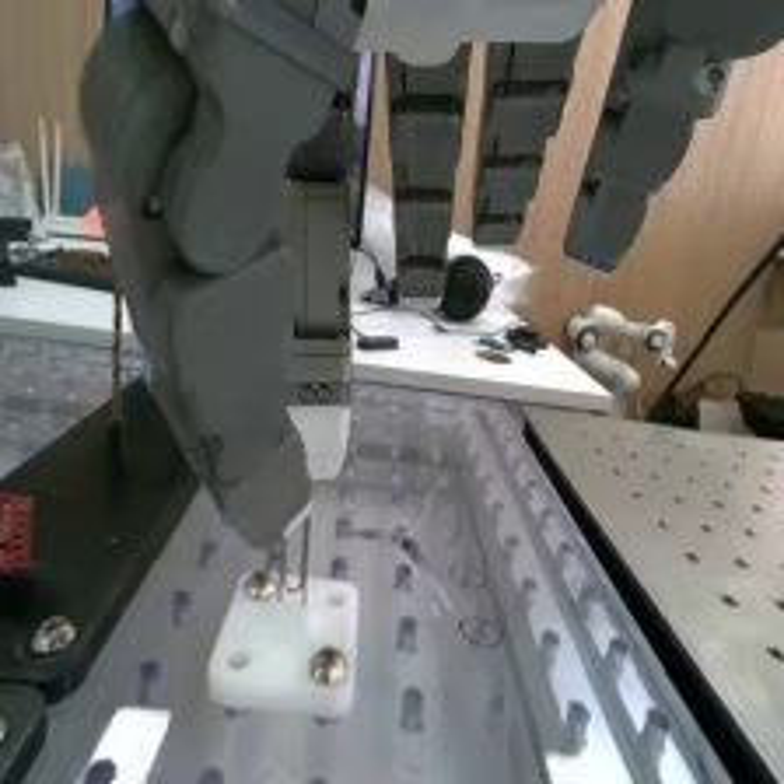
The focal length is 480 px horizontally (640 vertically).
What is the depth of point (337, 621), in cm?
14.7
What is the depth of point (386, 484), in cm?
24.3
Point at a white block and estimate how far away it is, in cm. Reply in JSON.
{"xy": [264, 656], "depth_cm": 13.3}
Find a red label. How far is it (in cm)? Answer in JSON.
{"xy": [15, 509], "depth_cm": 13.6}
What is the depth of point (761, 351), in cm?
279.7
